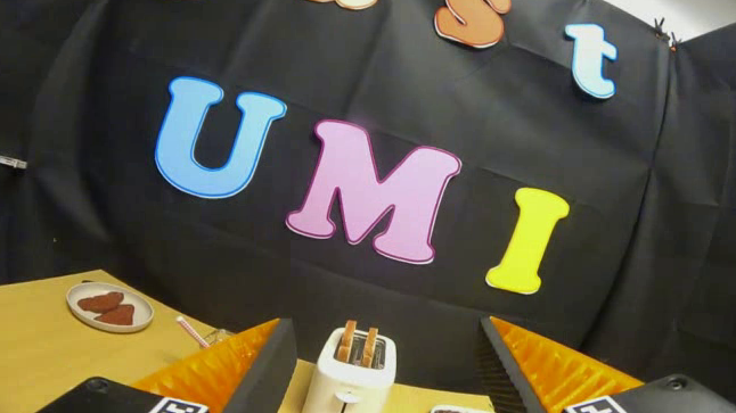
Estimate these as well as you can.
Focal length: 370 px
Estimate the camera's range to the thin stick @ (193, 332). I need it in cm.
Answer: 55.3 cm
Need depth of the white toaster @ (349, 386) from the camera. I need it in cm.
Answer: 47.7 cm
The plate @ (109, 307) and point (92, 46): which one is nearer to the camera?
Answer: The plate @ (109, 307)
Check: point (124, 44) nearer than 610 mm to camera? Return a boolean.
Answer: False
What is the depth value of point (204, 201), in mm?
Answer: 840 mm
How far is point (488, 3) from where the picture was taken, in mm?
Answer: 863 mm
